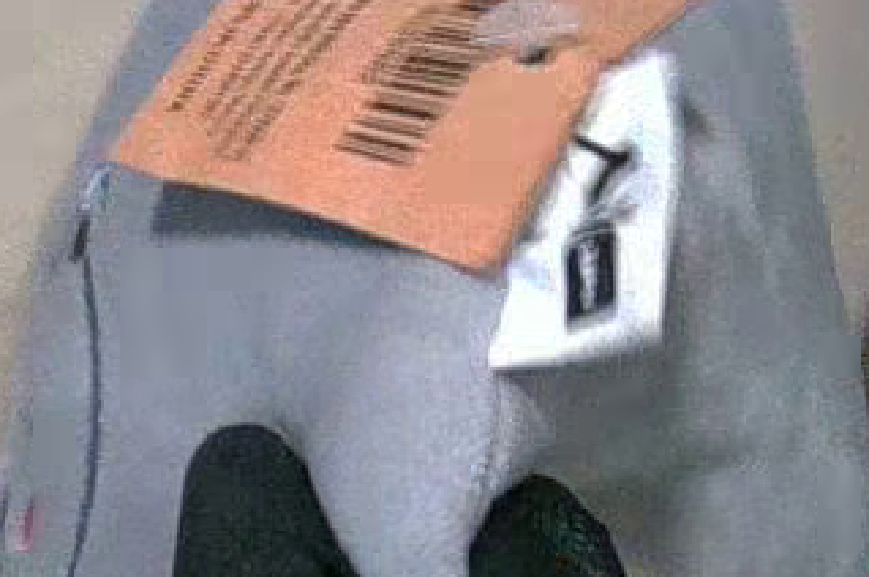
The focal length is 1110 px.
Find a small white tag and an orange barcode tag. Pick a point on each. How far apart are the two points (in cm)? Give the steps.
Small white tag: at (587, 273), depth ≈ 9.1 cm
Orange barcode tag: at (358, 93), depth ≈ 11.1 cm
Gap across the image ≈ 2.7 cm
Depth gap = 11.1 − 9.1 = 2.0 cm
Total distance = √(gap across the image² + depth gap²) = √(2.7² + 2.0²) = 3.4 cm
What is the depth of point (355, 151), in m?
0.106
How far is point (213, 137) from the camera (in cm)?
12.3
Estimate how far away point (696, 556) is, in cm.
12.2
